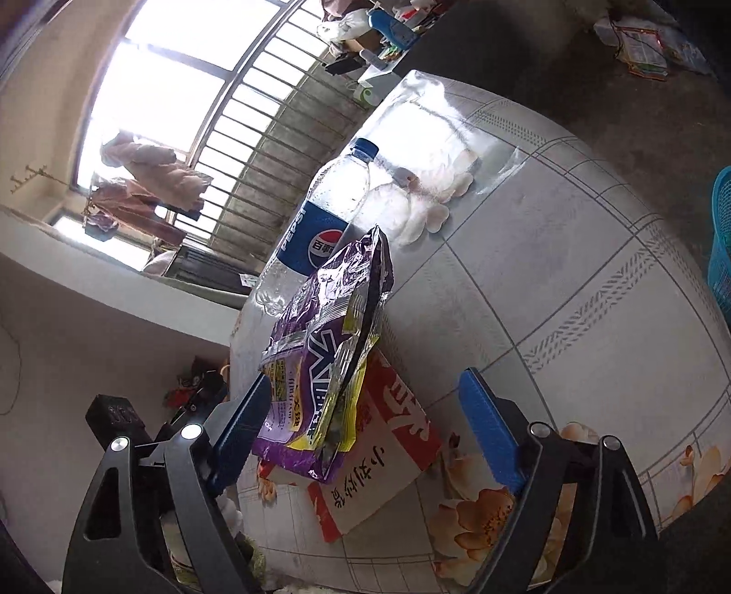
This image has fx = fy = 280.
(1) i need the depth for pixel (562, 398)
Use mm. Just the number.
Solution: 107
(2) What is the depth value of pixel (124, 349), in mm? Just the number.
Solution: 1104
(3) What's the range from the camera to pixel (186, 348), in mm? Just the number.
Solution: 1268
